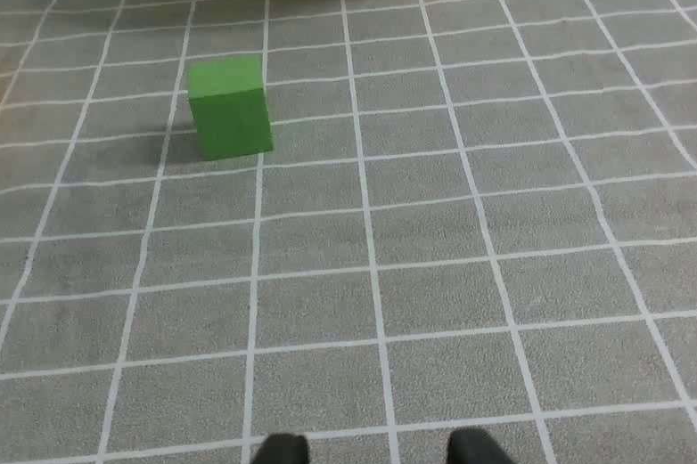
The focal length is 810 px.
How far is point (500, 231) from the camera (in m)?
0.360
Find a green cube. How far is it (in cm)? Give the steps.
Pixel: (230, 109)
Opposite edges: (221, 59), (236, 157)
Size in pixels = √((236 - 221)² + (157 - 59)²) = 99 px
Actual size ≈ 4.9 cm
Depth = focal length × actual size / size in pixels = 810 × 4.9 / 99 = 40.1 cm
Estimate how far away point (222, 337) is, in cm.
31.5
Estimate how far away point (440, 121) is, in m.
0.429
